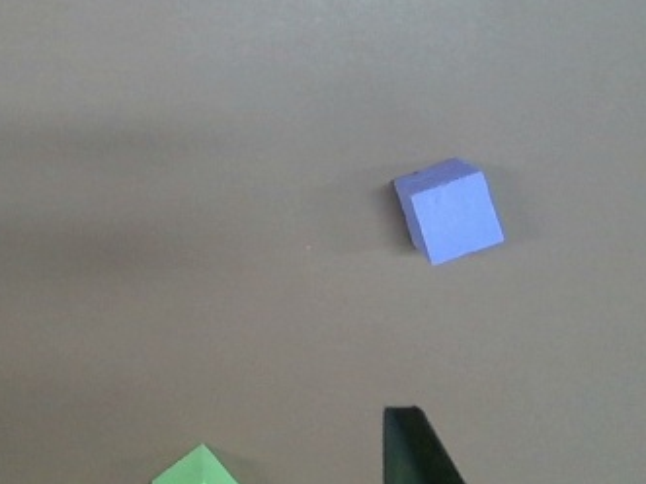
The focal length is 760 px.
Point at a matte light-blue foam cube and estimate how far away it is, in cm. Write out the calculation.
Position in the image: (445, 198)
Endpoints: (434, 166), (463, 253)
Size in pixels = sqrt((463 - 434)^2 + (253 - 166)^2) = 92 px
Actual size: about 7.3 cm
Distance = focal length * actual size / size in pixels = 760 * 7.3 / 92 = 60.3 cm
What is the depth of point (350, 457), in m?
0.670
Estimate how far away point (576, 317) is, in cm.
64.8
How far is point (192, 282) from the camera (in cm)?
64.6
